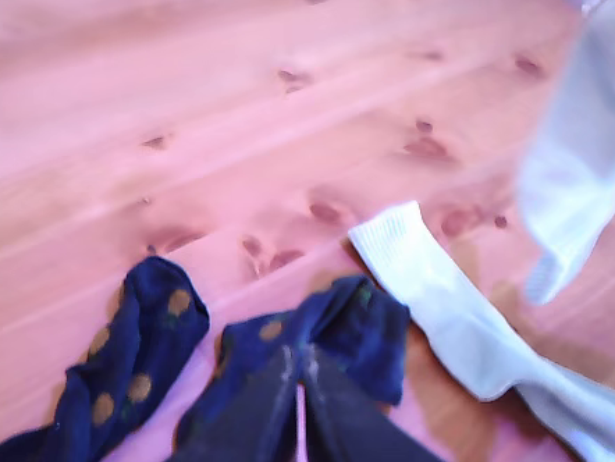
Compute the depth of point (x=592, y=93) in camera coordinates.
Answer: 0.299m
Let me know whether point (x=169, y=32) is farther from the camera than 1.1m. Return a boolean.
Answer: false
What's the 3D distance point (x=592, y=93) to point (x=267, y=390)?
Answer: 0.252m
does point (x=7, y=376) sit closer to the lens than point (x=267, y=390) does
Return a boolean.
Answer: false
how about point (x=333, y=164), is it farther than 0.2m from the camera
Return a boolean.
Answer: true
Pick the nearer of point (x=203, y=202) and point (x=192, y=78).
Answer: point (x=203, y=202)
